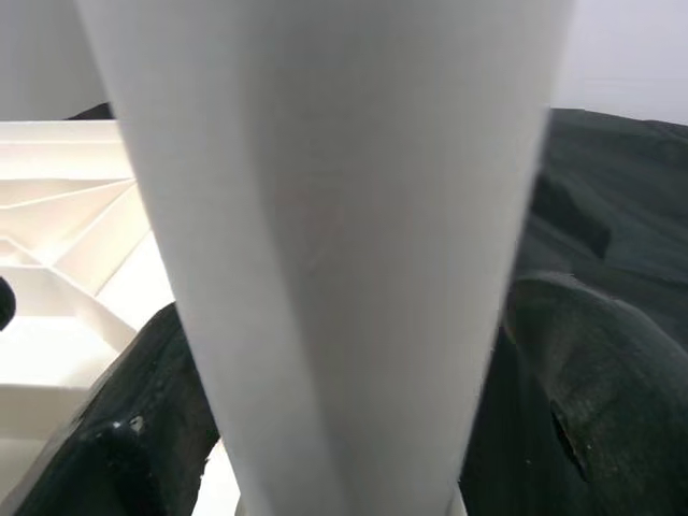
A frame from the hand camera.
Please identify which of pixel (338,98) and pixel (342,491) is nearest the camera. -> pixel (338,98)
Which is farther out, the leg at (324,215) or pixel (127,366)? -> pixel (127,366)
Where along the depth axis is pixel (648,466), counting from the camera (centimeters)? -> 6.1 centimeters
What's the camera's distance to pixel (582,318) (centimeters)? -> 6.2 centimeters
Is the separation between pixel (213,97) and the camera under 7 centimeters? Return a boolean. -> true
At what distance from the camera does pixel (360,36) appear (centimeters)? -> 3.2 centimeters
